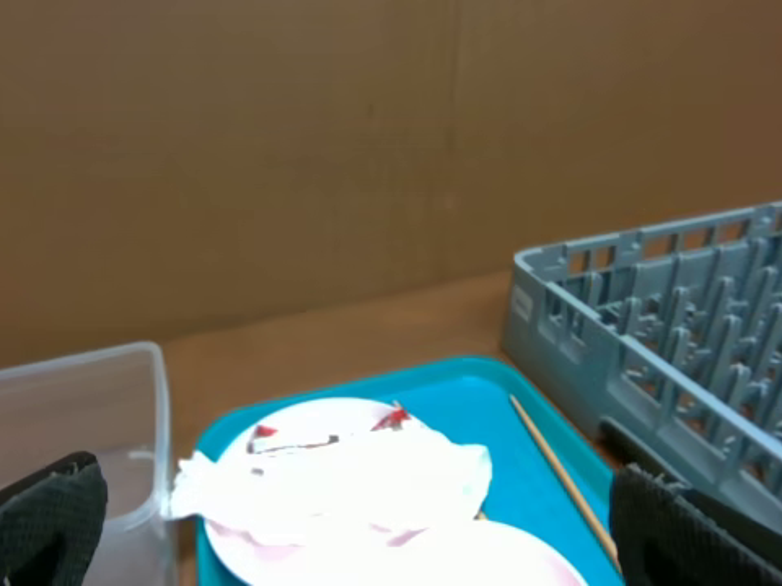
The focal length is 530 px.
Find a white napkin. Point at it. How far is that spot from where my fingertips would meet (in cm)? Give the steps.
Where the fingertips would meet: at (354, 482), depth ≈ 9.5 cm
White napkin: at (355, 490), depth ≈ 37.0 cm
Ahead = object depth - fingertip depth = 37.0 - 9.5 = 27.5 cm
Right of the fingertips ≈ -0.2 cm
Down from the fingertips ≈ 10.4 cm
Total distance = sqrt(ahead^2 + right^2 + down^2) = sqrt(27.5^2 + (-0.2)^2 + 10.4^2) = 29.4 cm
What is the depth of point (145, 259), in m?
0.583
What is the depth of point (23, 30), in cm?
45.8
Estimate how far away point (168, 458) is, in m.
0.339
